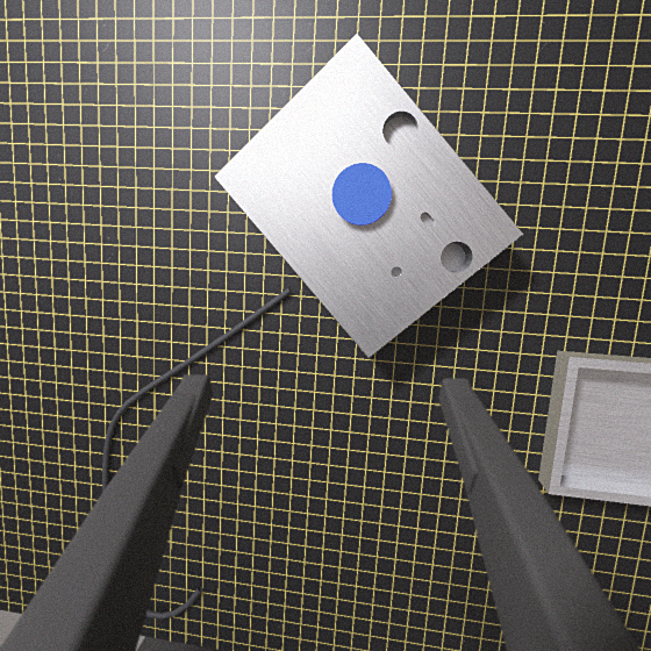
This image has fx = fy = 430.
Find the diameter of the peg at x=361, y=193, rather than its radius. approx. 4 centimetres
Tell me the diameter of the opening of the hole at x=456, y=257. approx. 2 centimetres
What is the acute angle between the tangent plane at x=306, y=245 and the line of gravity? approx. 90°
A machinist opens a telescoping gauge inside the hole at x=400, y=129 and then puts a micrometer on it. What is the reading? approx. 2 centimetres
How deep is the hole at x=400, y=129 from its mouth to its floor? approx. 1 centimetre
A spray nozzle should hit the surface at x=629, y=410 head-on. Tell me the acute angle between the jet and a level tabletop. approx. 90°
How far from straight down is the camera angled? approx. 12°
